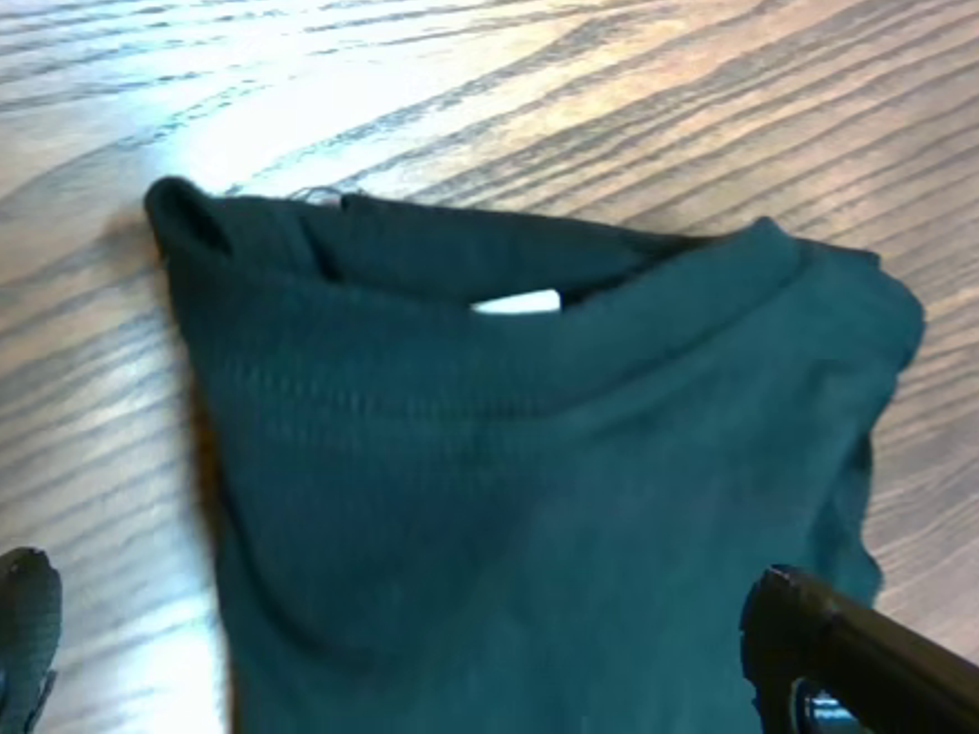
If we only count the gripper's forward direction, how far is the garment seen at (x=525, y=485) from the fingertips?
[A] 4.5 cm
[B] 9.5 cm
[B] 9.5 cm

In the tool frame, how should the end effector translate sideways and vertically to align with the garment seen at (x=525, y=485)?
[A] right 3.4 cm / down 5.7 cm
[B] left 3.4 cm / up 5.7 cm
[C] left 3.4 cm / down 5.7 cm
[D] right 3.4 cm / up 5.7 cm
[A] right 3.4 cm / down 5.7 cm

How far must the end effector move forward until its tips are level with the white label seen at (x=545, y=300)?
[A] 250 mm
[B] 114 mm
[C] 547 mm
[B] 114 mm

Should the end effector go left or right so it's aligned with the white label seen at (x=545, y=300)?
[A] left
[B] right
[B] right

